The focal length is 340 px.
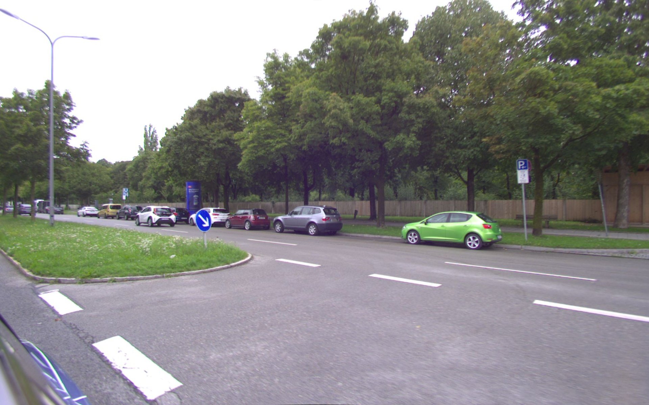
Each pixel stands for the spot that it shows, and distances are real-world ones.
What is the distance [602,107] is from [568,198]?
70.9 ft

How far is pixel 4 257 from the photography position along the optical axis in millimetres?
9179

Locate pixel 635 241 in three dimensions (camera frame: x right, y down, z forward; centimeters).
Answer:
(1237, 152, 1322)

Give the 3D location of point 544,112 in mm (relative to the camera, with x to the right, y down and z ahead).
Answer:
(7689, -2935, 11513)

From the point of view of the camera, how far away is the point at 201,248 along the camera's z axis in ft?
28.4

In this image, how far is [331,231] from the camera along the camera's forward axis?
1840cm

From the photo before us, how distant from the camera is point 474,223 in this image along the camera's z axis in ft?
41.7

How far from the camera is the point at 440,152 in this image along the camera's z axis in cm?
1942

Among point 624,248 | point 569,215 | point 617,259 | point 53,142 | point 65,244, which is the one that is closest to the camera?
point 65,244

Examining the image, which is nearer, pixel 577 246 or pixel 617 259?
pixel 617 259

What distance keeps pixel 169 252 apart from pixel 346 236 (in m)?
11.9

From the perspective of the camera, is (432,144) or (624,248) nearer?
(624,248)

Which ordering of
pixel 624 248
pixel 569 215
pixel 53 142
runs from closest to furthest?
1. pixel 624 248
2. pixel 53 142
3. pixel 569 215

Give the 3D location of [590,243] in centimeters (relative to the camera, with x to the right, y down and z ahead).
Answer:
(1027, 155, 1281)

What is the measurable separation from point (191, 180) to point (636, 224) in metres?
33.1

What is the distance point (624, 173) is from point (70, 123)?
36.3m

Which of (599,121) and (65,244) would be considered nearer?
(65,244)

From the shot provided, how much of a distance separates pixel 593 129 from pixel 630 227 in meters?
8.63

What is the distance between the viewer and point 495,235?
12424 millimetres

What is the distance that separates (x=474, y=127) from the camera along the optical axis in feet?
66.9

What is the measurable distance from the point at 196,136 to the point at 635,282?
1044 inches

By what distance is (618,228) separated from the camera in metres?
17.9

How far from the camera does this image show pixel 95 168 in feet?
261
